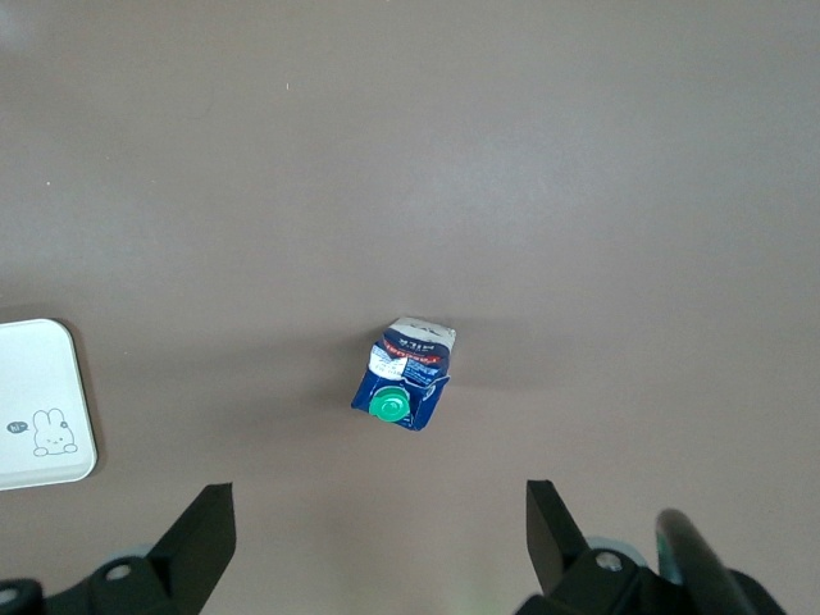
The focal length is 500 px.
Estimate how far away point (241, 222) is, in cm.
61.7
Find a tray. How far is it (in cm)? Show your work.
Location: (39, 386)
Edges: (49, 319), (49, 484)
Span in pixels = 484 - 319 = 165 px
Actual span ≈ 22.8 cm
Distance = focal length * actual span / span in pixels = 500 * 22.8 / 165 = 69.1 cm
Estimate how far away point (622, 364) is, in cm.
62.7
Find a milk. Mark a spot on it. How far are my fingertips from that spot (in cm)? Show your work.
Where the fingertips would meet: pixel (380, 490), depth ≈ 16.4 cm
Milk: pixel (406, 374), depth ≈ 43.1 cm
Ahead = object depth - fingertip depth = 43.1 - 16.4 = 26.7 cm
Right of the fingertips ≈ 0.5 cm
Down from the fingertips ≈ -0.3 cm
Distance = sqrt(ahead^2 + right^2 + down^2) = sqrt(26.7^2 + 0.5^2 + (-0.3)^2) = 26.7 cm
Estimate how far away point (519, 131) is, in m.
0.59
